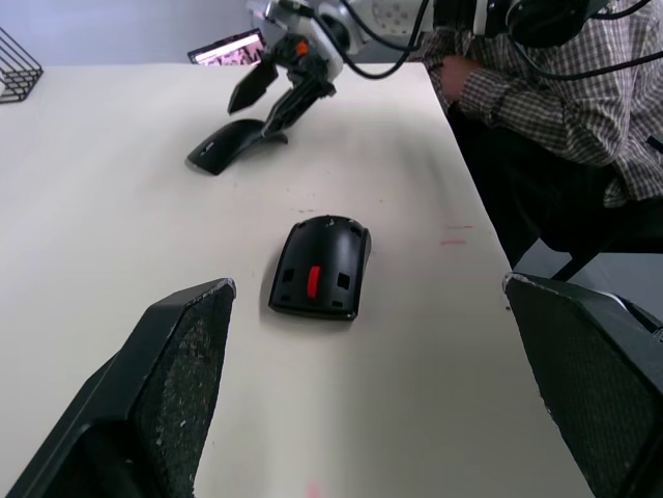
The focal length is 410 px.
* **the plain black mouse cover @ [318, 277] grip opening (metres):** 0.056
* **the plain black mouse cover @ [318, 277] distance from viewpoint (metres):** 0.255
